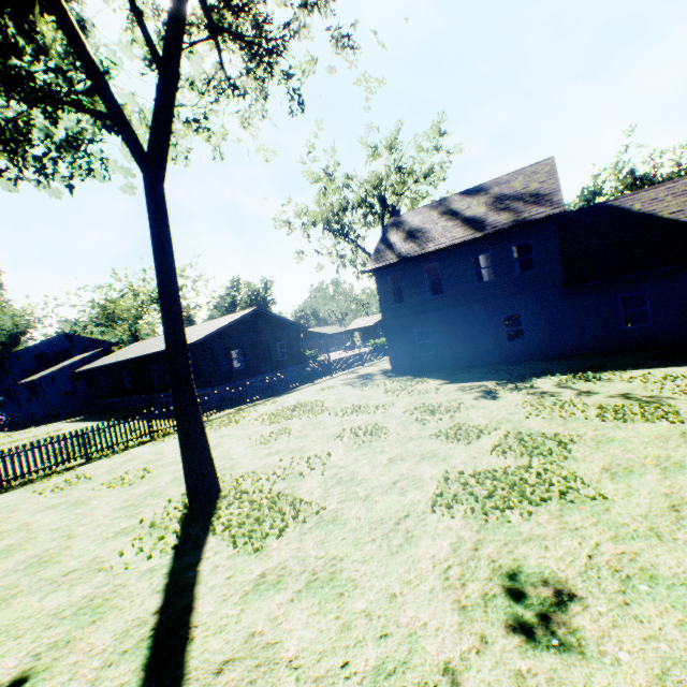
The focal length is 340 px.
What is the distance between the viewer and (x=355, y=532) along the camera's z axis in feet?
17.1

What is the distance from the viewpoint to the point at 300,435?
11.5 meters

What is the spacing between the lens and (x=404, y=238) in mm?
22922

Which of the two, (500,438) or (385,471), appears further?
(500,438)

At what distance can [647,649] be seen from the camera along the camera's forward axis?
9.18 feet

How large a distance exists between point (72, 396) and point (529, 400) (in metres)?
44.3

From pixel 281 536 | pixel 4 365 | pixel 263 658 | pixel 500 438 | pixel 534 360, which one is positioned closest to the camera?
pixel 263 658

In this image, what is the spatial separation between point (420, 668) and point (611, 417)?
298 inches

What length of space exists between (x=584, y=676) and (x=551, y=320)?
1737 cm

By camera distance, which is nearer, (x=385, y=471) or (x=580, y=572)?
(x=580, y=572)

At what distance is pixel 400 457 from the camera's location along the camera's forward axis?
7879 mm

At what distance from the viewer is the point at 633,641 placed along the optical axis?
9.47ft

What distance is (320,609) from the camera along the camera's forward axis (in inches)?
152

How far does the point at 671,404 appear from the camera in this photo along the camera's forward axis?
26.6 feet

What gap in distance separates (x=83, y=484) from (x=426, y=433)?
34.0 feet

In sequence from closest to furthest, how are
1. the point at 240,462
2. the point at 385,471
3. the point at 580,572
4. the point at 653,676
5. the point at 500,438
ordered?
the point at 653,676, the point at 580,572, the point at 385,471, the point at 500,438, the point at 240,462

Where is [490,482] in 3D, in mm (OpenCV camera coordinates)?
(2511, 2382, 5887)

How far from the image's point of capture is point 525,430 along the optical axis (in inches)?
319

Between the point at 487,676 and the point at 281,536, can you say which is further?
the point at 281,536

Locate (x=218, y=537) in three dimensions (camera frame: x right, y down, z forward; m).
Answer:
(-2.13, 3.29, 5.84)

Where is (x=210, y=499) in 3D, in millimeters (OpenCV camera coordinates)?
(-2833, 3337, 7340)

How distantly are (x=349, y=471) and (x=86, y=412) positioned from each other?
4076 centimetres

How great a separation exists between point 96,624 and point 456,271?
19.5m
